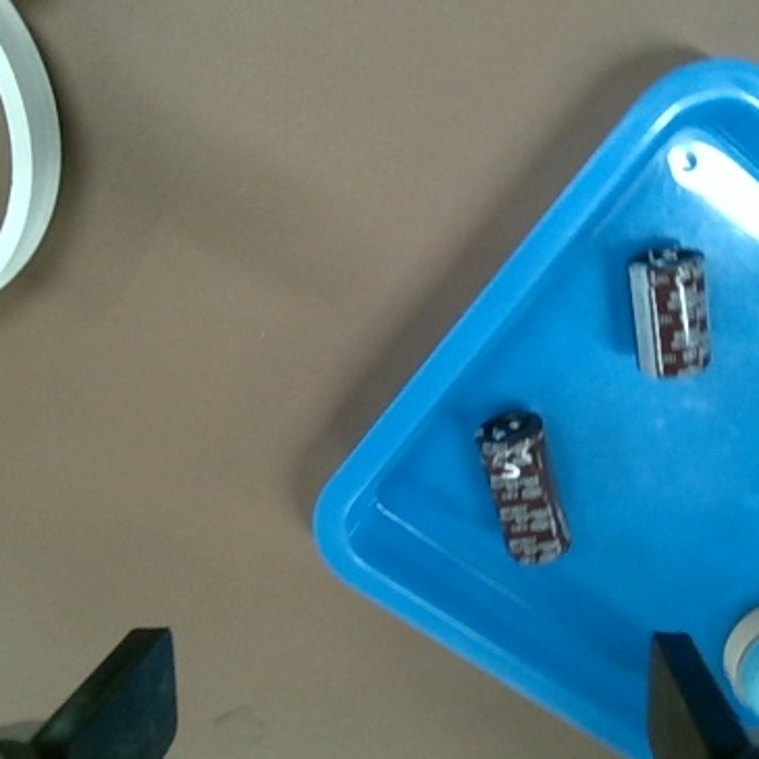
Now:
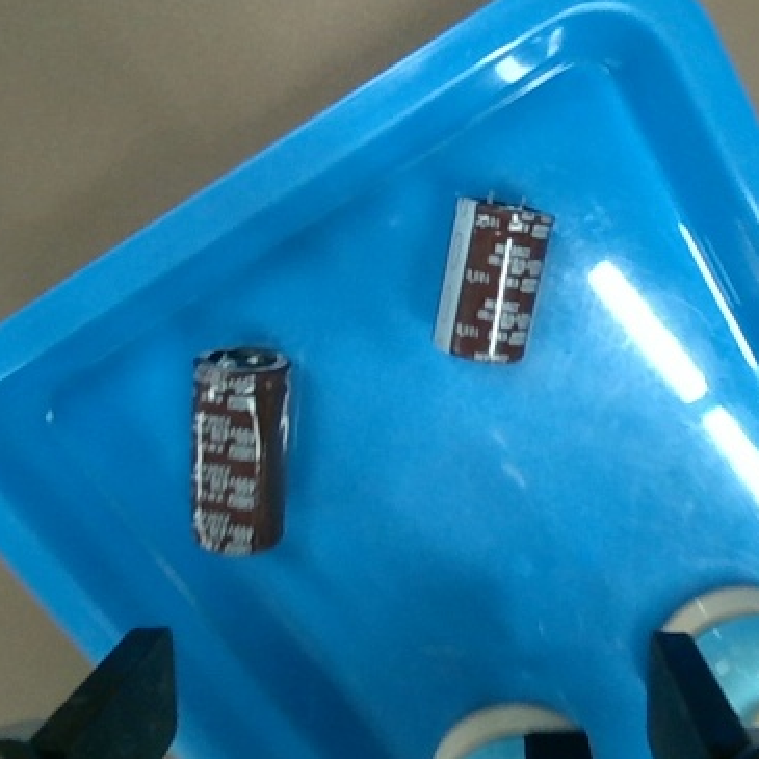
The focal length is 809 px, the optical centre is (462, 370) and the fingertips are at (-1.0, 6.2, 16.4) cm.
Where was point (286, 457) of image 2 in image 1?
[556, 480]
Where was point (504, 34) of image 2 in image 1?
[631, 149]
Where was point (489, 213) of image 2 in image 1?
[658, 272]
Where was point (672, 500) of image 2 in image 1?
out of view
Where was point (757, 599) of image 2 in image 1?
out of view
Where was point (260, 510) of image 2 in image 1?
[555, 525]
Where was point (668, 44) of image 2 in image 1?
[753, 103]
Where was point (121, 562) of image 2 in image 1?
[465, 589]
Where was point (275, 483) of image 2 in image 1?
[556, 502]
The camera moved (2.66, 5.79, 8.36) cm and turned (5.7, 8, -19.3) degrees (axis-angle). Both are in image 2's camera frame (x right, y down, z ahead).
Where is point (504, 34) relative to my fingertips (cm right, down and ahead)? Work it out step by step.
Same point in image 1: (631, 149)
Lens distortion: small
Corrected for the turn = (631, 149) rotated by (-5.7, -8, 19.3) degrees = (563, 283)
Parallax in y = 283 - 34 = 249 px
Pixels from centre = 283 - 370 = -87 px
Depth = (focal length * move down - pixels from centre * move ahead) / parallax = (809 * 5.79 - (-87) * 8.36) / 249 = (4684.11 - (-727.32)) / 249 = 5411.43 / 249 = 21.7 cm
Right of the camera = (x - centre x) * depth / focal length = (504 - 462) * 21.7 / 809 = 1.1 cm
Down from the camera = (y - centre y) * depth / focal length = (34 - 370) * 21.7 / 809 = -9.0 cm
From the fingertips = (right, down, depth) - fingertips = (1.1, -9.0, 21.7) - (-1.0, 6.2, 16.4) = (2.1, -15.2, 5.3) cm
Between the fingers? no
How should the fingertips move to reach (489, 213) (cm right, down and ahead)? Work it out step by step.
Same point in image 1: (658, 272)
Lens distortion: small
Corrected for the turn = (658, 272) rotated by (-5.7, -8, 19.3) degrees = (550, 403)
Parallax in y = 403 - 213 = 190 px
Pixels from centre = 403 - 370 = 33 px
Depth = (focal length * move down - pixels from centre * move ahead) / parallax = (809 * 5.79 - 33 * 8.36) / 190 = (4684.11 - 275.88) / 190 = 4408.23 / 190 = 23.2 cm
Right of the camera = (x - centre x) * depth / focal length = (489 - 462) * 23.2 / 809 = 0.8 cm
Down from the camera = (y - centre y) * depth / focal length = (213 - 370) * 23.2 / 809 = -4.5 cm
From the fingertips = (right, down, depth) - fingertips = (0.8, -4.5, 23.2) - (-1.0, 6.2, 16.4) = (1.8, -10.7, 6.8) cm
Between the fingers? no
